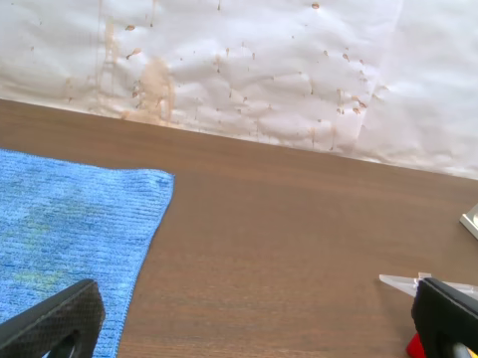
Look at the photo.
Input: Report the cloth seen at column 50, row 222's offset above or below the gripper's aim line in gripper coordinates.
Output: 11.3 cm down
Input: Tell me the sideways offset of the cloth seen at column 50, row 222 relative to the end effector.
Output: 21.9 cm to the left
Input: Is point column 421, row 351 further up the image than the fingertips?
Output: no
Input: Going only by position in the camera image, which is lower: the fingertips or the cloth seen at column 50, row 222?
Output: the fingertips
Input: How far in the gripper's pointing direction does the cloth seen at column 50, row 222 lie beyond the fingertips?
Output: 19.2 cm
